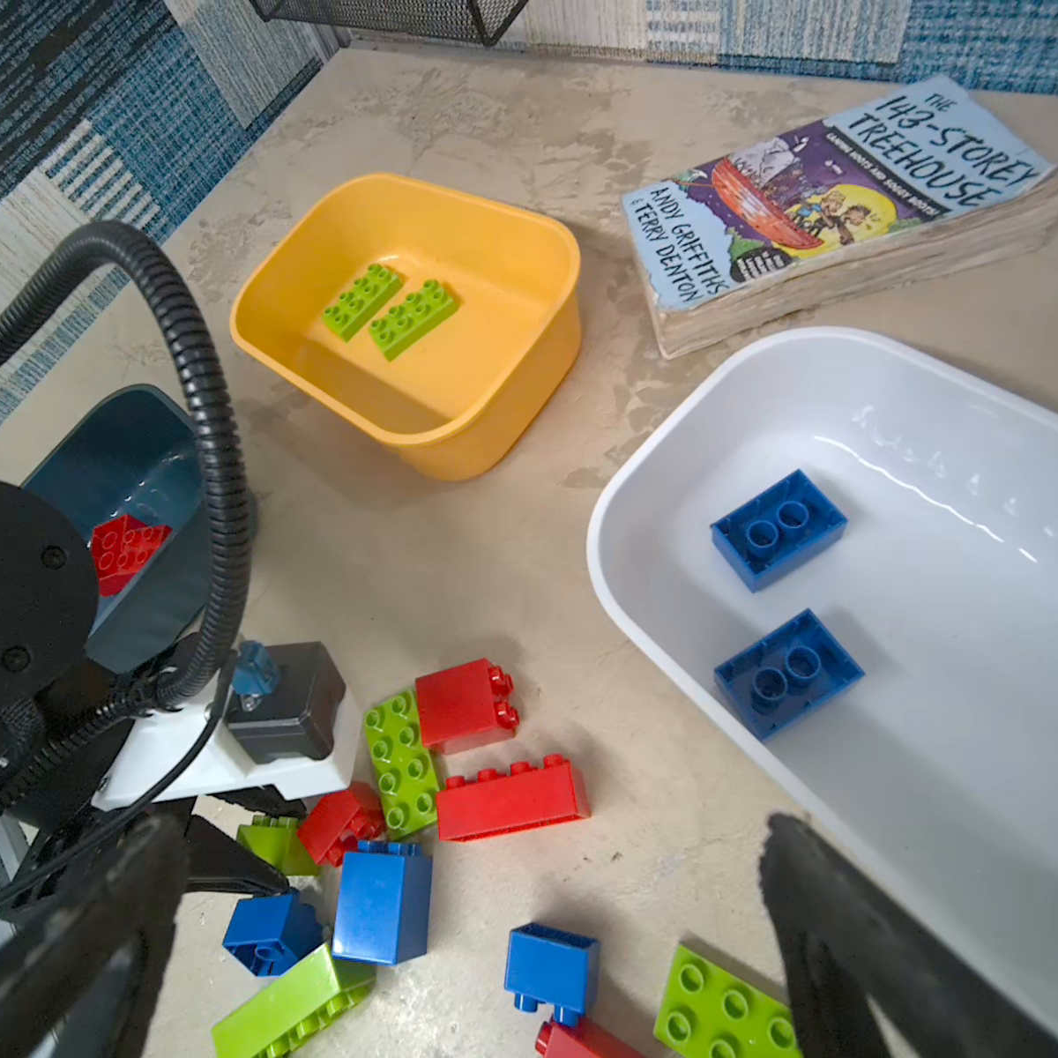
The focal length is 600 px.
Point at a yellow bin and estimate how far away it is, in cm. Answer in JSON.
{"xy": [415, 394], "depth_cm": 43.3}
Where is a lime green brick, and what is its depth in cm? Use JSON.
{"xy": [721, 1019], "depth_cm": 22.9}
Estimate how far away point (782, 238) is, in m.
0.344
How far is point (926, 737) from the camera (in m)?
0.250
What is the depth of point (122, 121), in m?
0.652
